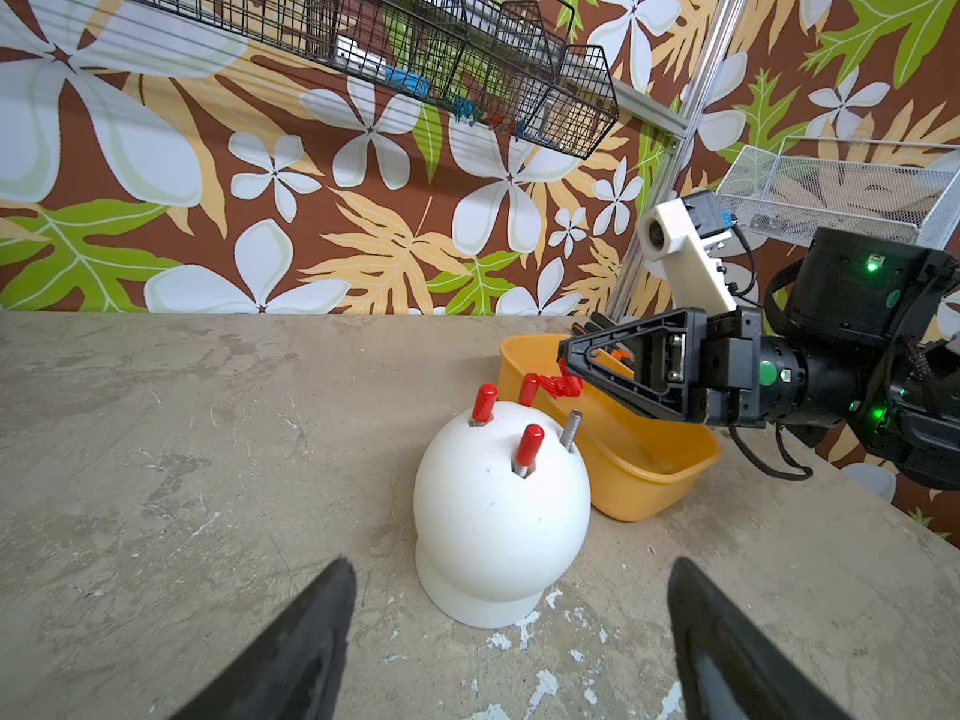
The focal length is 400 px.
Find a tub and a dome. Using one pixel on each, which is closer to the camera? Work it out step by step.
Tub: at (648, 486), depth ≈ 33.9 cm
Dome: at (500, 518), depth ≈ 21.9 cm
Comparison: 21.9 < 33.9
Closer: dome
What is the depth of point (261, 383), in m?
0.396
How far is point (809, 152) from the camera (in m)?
0.665
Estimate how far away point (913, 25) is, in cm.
55.9
